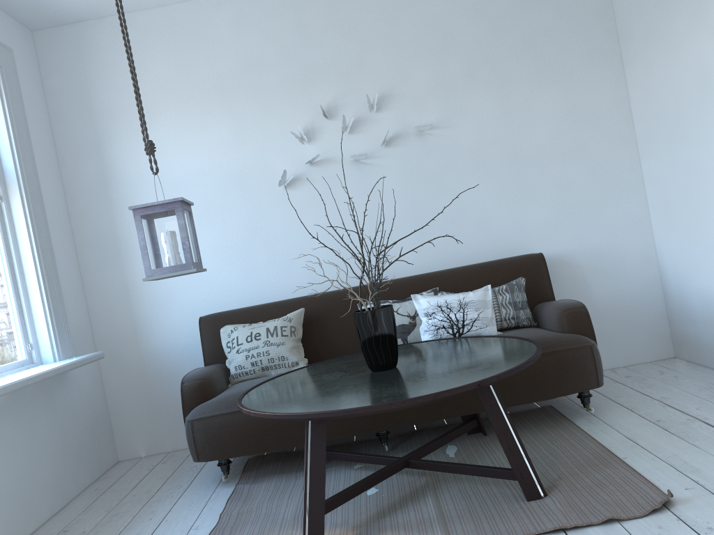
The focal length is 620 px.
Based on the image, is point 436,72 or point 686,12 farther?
point 436,72

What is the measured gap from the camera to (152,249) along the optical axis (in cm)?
260

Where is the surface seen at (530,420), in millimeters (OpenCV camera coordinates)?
(905, 737, 3215)

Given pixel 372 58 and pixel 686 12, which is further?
pixel 372 58

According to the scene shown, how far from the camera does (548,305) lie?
345 cm

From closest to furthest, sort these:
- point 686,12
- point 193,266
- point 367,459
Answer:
point 193,266 → point 367,459 → point 686,12

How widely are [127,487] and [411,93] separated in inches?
113

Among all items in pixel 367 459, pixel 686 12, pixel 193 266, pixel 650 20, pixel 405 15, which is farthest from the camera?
pixel 405 15

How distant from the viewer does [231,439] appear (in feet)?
9.87

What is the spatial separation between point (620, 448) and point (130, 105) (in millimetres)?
3411

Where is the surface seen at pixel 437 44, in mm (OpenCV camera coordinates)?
(511, -1491, 3925)

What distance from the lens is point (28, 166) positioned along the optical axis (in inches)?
135

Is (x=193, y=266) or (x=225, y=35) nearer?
(x=193, y=266)

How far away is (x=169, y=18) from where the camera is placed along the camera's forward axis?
12.9 feet

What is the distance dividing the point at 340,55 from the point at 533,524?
9.83 ft

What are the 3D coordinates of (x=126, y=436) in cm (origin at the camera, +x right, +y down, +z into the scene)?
(-149, 102, 400)

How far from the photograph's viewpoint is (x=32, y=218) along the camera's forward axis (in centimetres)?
339

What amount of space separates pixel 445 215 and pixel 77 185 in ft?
7.75

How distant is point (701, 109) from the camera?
3.19m

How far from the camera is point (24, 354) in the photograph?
129 inches

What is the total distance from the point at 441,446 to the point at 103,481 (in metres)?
2.06

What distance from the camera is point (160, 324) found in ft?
13.1

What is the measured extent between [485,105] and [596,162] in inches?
31.3
